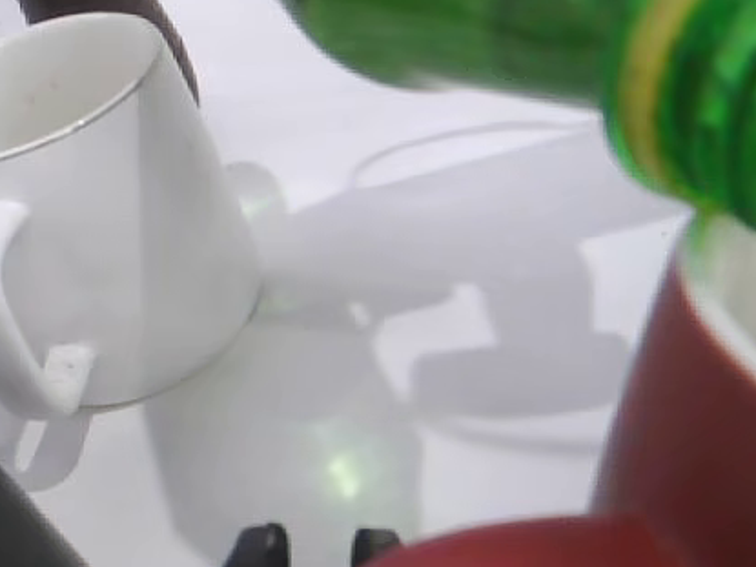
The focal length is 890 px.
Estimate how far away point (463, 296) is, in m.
0.269
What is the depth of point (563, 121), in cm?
32.4
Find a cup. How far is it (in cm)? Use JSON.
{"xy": [55, 159], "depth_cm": 22.2}
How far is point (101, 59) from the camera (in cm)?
27.4
